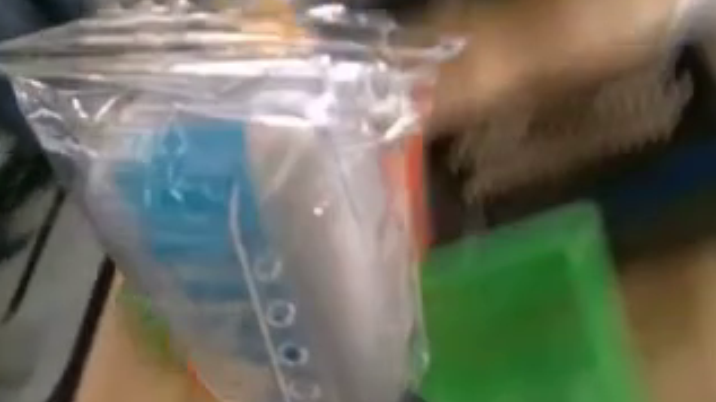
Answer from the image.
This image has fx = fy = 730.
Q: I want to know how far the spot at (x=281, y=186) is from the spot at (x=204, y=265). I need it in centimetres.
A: Approx. 1.1 centimetres.
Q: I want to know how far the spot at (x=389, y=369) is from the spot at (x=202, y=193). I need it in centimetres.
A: Approx. 2.8 centimetres.
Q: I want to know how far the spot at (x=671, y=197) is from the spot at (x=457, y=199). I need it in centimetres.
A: Approx. 13.0 centimetres.
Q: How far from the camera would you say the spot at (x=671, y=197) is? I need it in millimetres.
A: Approx. 327 millimetres.
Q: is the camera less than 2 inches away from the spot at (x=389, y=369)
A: No.
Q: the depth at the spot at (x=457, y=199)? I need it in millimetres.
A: Approx. 432 millimetres.
